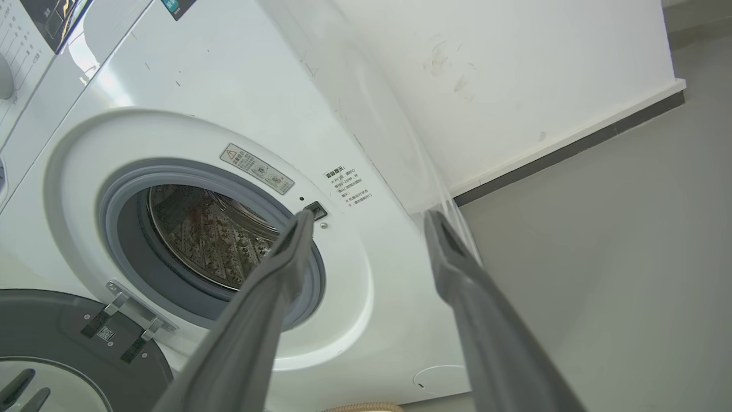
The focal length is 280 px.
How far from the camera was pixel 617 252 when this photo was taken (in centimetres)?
56.3

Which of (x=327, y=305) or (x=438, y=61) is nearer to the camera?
(x=327, y=305)

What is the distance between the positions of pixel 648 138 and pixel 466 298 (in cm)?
99.2

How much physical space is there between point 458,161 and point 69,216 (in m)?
0.91

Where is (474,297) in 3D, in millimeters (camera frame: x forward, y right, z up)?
(74, 29, -25)

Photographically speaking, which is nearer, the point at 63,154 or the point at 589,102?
the point at 63,154

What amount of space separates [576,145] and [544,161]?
9.4 centimetres

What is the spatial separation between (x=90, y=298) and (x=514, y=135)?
1053 millimetres

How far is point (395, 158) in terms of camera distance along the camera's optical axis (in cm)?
39.0

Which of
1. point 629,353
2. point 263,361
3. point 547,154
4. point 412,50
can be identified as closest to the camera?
point 263,361

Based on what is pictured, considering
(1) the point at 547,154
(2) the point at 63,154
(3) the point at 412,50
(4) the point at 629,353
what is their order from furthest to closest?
1. (1) the point at 547,154
2. (3) the point at 412,50
3. (4) the point at 629,353
4. (2) the point at 63,154

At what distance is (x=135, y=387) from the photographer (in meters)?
0.45

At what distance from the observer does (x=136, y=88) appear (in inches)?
10.41

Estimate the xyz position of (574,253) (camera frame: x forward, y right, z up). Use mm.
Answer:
(618, 471, -111)

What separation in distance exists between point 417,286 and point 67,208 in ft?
1.66

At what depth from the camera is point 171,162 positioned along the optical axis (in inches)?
12.87

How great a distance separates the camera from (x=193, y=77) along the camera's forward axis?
0.830 ft

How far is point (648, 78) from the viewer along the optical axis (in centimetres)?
70.4

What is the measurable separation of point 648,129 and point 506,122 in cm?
37.8

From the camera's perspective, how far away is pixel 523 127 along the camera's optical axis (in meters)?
0.82

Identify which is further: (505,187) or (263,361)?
(505,187)

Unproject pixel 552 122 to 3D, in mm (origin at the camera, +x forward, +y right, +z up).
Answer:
(800, 544, 234)

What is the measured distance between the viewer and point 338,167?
0.29 metres
